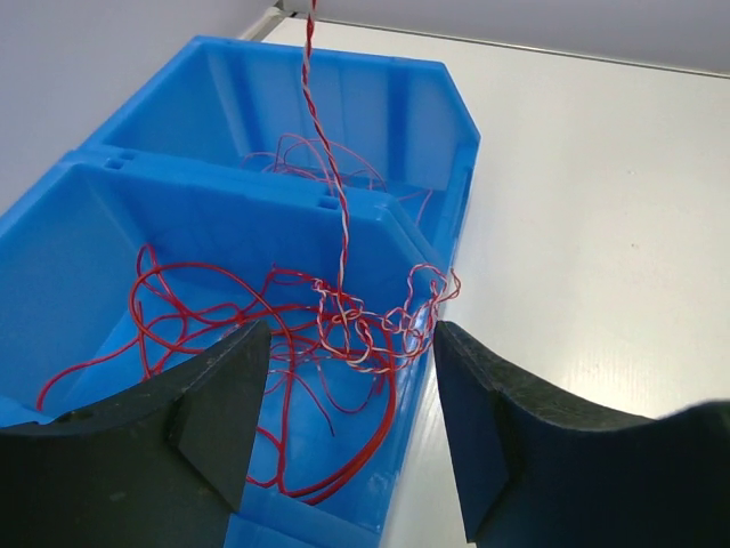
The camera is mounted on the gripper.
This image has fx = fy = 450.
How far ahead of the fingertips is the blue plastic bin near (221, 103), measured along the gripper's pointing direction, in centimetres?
About 28.0 cm
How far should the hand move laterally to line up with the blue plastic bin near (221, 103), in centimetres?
Left by 12.0 cm
